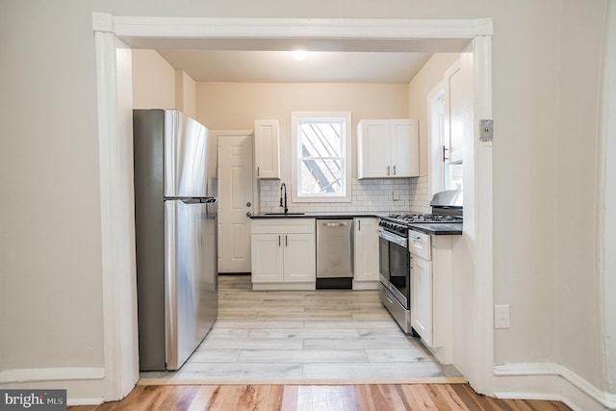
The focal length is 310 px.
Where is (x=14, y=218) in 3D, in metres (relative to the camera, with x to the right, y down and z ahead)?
(-1.55, 0.07, 1.66)

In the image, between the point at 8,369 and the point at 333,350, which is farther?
the point at 333,350

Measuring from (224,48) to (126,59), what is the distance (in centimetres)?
55

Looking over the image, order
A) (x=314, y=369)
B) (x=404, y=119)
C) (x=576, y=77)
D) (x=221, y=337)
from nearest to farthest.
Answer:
1. (x=576, y=77)
2. (x=314, y=369)
3. (x=221, y=337)
4. (x=404, y=119)

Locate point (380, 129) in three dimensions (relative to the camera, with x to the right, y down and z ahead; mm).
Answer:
(946, -990, 4090)

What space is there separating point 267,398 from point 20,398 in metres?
1.28

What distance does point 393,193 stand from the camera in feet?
14.6

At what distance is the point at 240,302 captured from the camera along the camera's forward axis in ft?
11.2

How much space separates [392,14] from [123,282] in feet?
6.76

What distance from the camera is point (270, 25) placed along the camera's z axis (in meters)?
1.68

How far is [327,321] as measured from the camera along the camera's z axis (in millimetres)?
2854

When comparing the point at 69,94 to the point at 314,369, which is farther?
the point at 314,369

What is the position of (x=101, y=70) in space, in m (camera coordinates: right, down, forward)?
(-1.08, -0.71, 1.64)

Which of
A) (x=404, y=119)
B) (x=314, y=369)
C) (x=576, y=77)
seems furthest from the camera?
(x=404, y=119)

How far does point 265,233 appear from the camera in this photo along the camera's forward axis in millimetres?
3775

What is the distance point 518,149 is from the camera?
170 centimetres

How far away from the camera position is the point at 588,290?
1546 mm

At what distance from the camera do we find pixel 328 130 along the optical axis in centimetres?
462

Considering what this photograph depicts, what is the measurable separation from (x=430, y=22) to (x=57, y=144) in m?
2.09

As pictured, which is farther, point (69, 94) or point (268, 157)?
point (268, 157)

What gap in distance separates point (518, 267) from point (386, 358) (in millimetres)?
1030

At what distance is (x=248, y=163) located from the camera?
15.3 feet

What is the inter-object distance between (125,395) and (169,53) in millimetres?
3465
